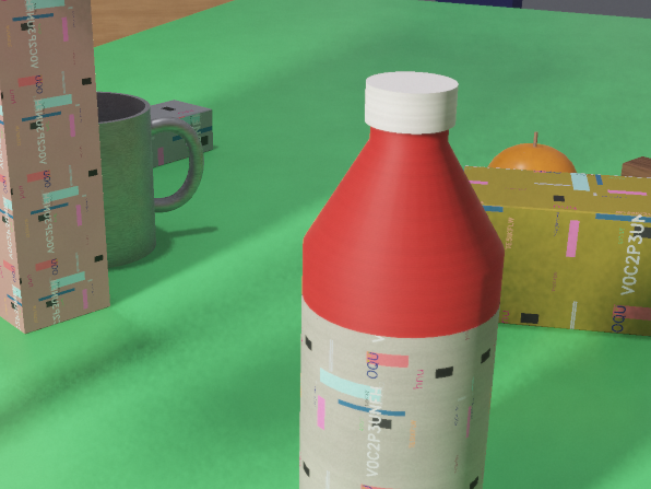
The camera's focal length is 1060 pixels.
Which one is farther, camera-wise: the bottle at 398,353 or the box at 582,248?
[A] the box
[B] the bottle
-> [A]
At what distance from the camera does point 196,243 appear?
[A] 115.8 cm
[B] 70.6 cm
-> [B]
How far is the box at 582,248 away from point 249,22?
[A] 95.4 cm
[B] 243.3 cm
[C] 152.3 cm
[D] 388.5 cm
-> [A]
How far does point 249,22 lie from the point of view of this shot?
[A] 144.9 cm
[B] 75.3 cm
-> [A]
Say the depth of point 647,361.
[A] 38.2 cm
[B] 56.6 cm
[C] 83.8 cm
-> [B]
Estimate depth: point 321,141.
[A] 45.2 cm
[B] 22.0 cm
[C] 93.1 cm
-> [C]
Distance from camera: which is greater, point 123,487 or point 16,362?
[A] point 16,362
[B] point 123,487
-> [A]
